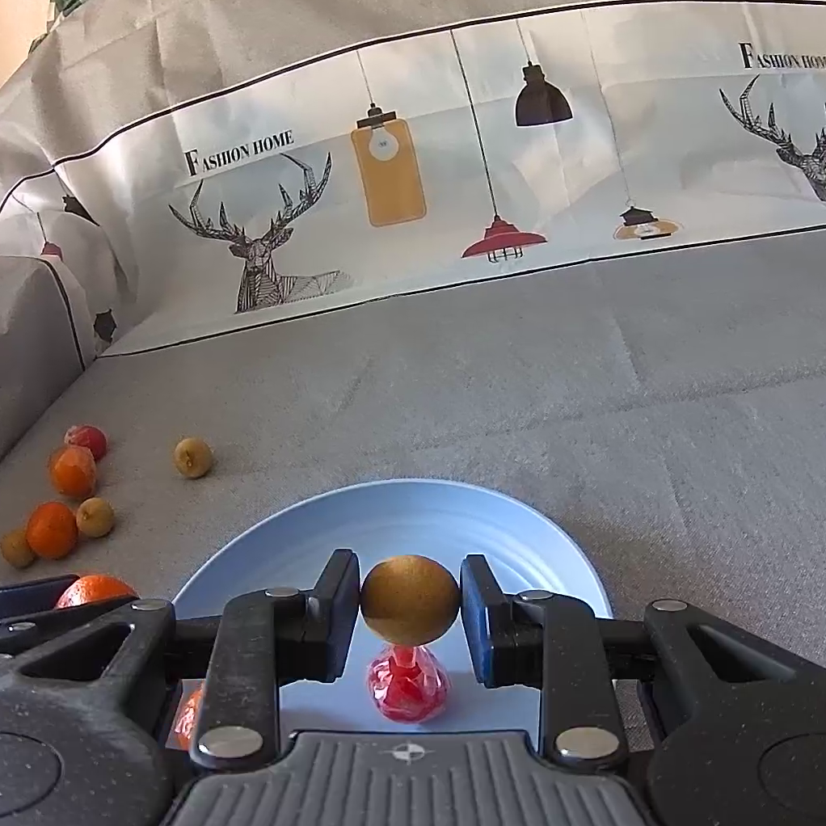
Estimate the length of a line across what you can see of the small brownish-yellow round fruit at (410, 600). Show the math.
True size ≈ 2.0 cm
Edge pixels: (410, 555), (410, 646)
Apparent size = 646 - 555 = 91 px
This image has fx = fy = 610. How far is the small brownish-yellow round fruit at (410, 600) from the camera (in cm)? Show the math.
Distance from the camera = focal length * true size / apparent size = 610 * 2.0 / 91 = 13.4 cm
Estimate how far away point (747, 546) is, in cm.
24.3
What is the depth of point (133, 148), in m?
0.587
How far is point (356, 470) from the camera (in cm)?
36.0
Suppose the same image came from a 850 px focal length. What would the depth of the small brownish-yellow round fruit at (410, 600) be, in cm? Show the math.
Distance from the camera = focal length * true size / apparent size = 850 * 2.0 / 91 = 18.7 cm
